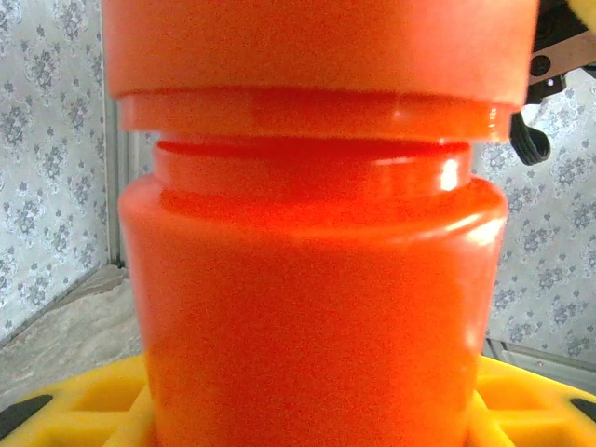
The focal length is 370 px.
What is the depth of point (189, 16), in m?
0.041
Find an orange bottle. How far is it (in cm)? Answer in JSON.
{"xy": [313, 230], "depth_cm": 4.4}
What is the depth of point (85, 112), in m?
0.577
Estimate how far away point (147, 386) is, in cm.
6.7
